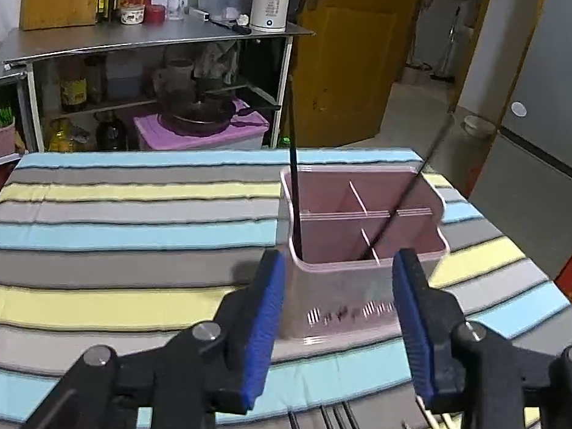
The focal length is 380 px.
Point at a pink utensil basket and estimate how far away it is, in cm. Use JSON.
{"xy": [336, 292], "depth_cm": 30.8}
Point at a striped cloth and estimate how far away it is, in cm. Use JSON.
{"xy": [123, 249], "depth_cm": 36.7}
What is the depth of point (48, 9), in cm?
100.8
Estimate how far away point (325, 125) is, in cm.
203.5
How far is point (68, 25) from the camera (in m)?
1.083
